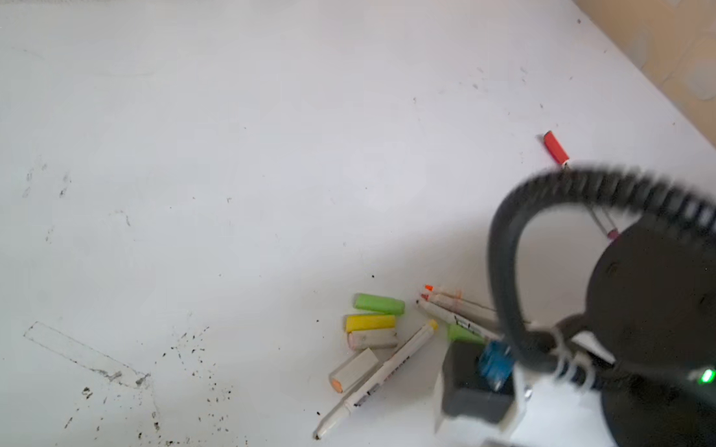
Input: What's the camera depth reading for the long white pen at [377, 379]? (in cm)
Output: From where the picture was taken, the long white pen at [377, 379] is about 31.2 centimetres away.
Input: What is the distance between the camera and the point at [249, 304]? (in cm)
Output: From the viewpoint of this photo, the point at [249, 304] is 33.4 centimetres away.
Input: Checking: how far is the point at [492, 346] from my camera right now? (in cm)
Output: The photo places the point at [492, 346] at a depth of 20.8 centimetres.
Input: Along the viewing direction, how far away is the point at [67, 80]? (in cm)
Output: The camera is separated from the point at [67, 80] by 43.1 centimetres.
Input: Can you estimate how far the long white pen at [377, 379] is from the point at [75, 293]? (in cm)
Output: Taking depth into account, the point at [75, 293] and the long white pen at [377, 379] are 22.7 centimetres apart.
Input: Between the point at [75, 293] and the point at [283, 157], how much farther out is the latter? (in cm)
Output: Measured from the camera, the point at [283, 157] sits behind the point at [75, 293] by 12.1 centimetres.
